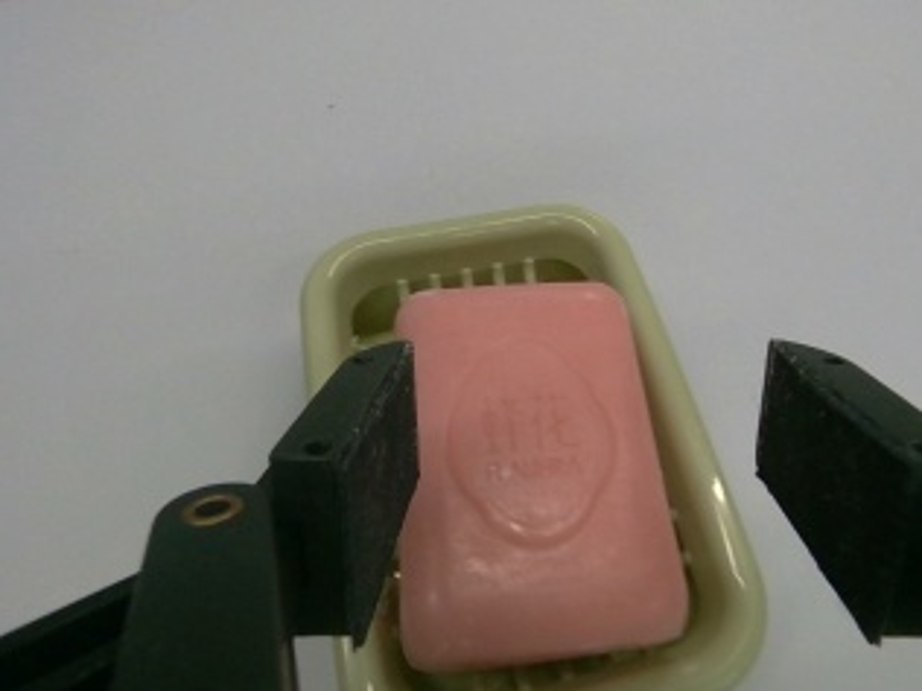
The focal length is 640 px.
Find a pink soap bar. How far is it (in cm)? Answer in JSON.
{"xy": [541, 558], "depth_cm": 11.6}
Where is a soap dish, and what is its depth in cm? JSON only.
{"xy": [541, 243], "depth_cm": 17.2}
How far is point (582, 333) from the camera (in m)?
0.138
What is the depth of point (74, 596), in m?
0.149
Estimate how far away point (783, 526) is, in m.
0.165
